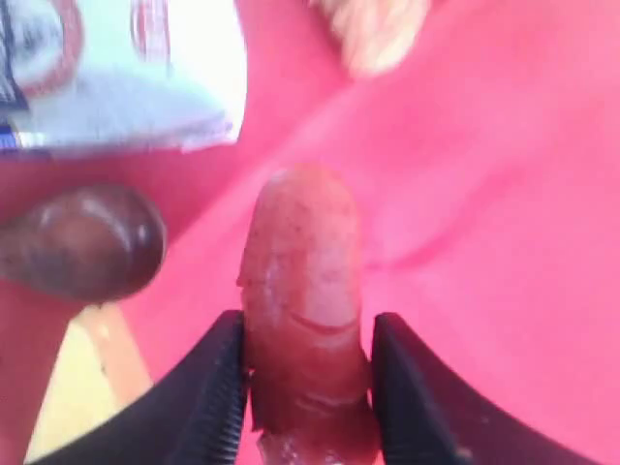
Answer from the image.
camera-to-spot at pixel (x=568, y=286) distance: 7.5 inches
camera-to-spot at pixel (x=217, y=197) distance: 7.2 inches
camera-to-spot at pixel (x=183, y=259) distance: 7.1 inches
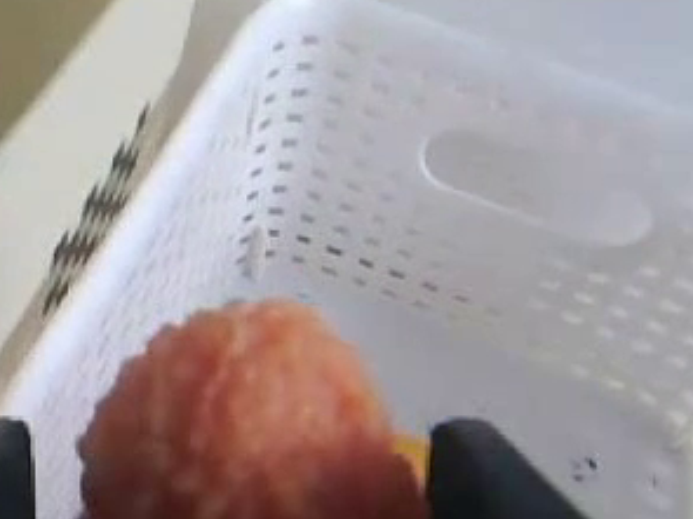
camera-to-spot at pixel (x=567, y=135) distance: 10.4 inches
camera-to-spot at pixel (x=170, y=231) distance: 8.8 inches
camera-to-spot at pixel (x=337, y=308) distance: 12.3 inches
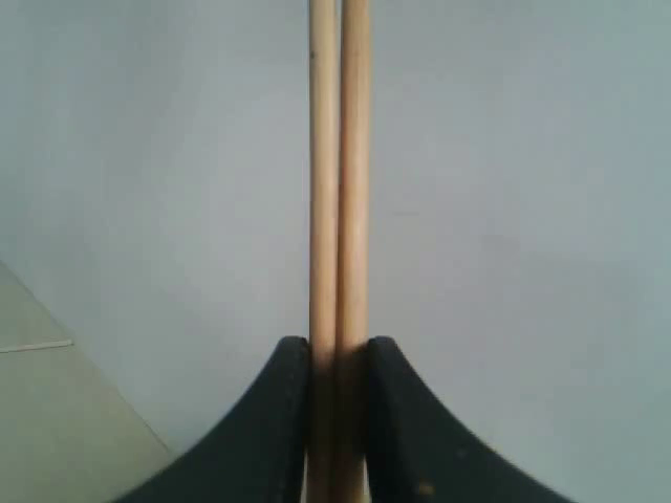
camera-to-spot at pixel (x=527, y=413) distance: 13.2 inches
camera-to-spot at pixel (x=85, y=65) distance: 29.8 inches
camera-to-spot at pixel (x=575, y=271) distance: 12.5 inches
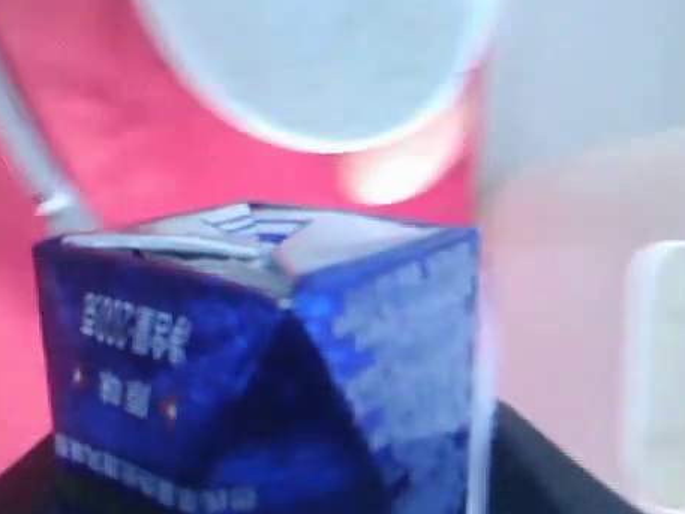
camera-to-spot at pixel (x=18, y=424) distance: 8.9 inches
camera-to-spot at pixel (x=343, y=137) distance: 9.1 inches
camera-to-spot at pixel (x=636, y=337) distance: 9.6 inches
